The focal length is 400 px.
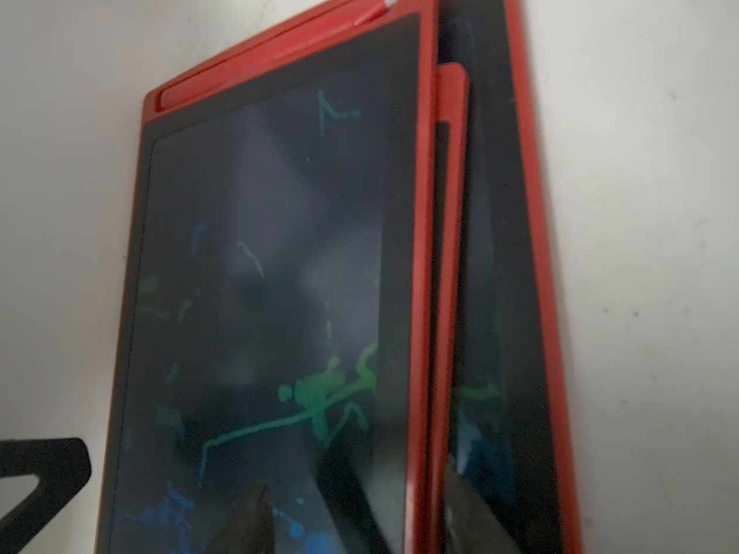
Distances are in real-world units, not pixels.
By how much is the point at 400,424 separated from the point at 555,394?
36 mm

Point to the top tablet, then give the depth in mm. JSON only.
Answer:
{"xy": [272, 236], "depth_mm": 126}

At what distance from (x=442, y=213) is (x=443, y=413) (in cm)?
4.6

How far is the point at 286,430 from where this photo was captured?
0.368 feet

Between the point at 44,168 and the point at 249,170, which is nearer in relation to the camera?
the point at 249,170

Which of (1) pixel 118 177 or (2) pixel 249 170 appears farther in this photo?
(1) pixel 118 177

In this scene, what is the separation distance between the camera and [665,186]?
0.290 feet

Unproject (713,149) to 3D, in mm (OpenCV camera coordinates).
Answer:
(71, -25, 85)

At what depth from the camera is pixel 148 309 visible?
0.515ft

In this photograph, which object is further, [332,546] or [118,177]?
[118,177]

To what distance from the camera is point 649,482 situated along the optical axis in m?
0.09

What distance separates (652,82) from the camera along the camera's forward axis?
0.299 ft

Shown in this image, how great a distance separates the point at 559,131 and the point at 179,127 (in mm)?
145

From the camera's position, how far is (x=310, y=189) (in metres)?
0.12

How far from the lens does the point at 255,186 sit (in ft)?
0.44

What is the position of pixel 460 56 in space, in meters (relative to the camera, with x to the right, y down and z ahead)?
(0.026, -0.058, 0.113)

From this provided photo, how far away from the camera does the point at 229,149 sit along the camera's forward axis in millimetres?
143

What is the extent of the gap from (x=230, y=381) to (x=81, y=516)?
0.10 m
